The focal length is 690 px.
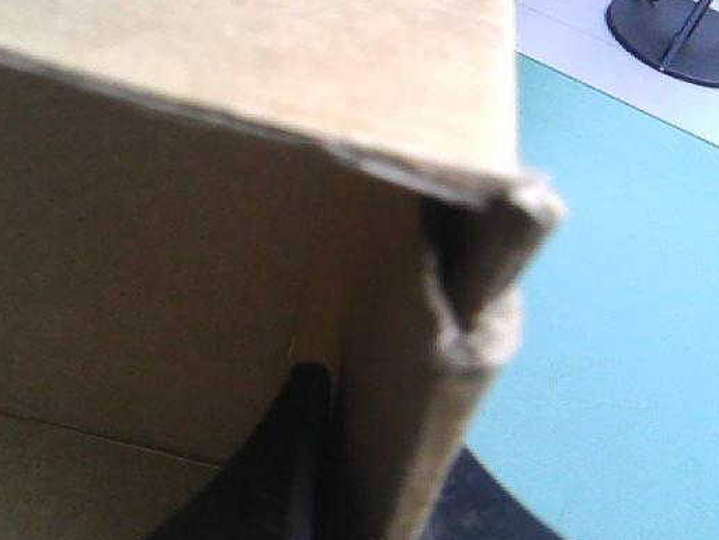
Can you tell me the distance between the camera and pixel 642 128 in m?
0.436

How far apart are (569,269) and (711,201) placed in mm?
117

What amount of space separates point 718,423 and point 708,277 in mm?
85

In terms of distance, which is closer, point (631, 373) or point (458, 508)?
point (458, 508)

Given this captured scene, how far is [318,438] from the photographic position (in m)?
0.094

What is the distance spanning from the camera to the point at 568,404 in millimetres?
289

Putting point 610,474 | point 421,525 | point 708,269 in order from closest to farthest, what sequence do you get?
point 421,525 → point 610,474 → point 708,269

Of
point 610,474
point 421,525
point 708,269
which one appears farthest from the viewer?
point 708,269

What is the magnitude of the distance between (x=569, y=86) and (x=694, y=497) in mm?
275

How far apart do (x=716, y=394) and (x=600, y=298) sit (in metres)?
0.061

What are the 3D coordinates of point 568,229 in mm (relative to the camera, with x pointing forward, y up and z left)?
(358, 21, -107)

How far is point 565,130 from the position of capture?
1.372ft

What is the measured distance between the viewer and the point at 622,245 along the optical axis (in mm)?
357

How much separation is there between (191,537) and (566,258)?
29.9cm

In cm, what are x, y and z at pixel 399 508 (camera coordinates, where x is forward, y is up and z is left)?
(7.4, -2.5, -0.4)

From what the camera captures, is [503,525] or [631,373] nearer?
[503,525]

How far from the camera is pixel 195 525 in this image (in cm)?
7.3

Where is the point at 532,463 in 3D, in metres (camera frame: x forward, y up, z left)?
(0.270, -0.073, -0.065)

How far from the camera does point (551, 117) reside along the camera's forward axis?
0.425 meters

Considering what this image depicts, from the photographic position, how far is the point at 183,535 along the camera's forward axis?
0.233ft

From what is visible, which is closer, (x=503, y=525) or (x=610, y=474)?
(x=503, y=525)

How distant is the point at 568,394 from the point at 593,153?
0.172 metres

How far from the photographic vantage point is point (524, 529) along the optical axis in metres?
0.075
